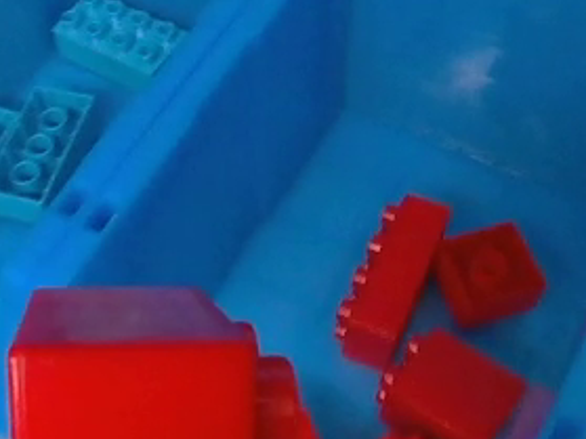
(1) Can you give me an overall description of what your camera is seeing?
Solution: I'm looking down into blue plastic compartments holding toy building bricks. Several red bricks lie in the compartment on the right, and a large-looking red brick is close to the camera at the lower left. Past a blue divider, at the upper left, there are some light blue bricks.
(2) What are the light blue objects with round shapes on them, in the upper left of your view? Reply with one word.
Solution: Bricks
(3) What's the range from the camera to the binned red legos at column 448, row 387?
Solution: 12 inches
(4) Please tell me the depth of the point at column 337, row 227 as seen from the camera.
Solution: 15 inches
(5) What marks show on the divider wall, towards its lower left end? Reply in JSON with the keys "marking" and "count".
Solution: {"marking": "small dark holes", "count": 2}
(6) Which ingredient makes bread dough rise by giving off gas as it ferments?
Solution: Yeast
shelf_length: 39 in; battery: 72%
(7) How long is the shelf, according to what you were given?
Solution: 39 inches
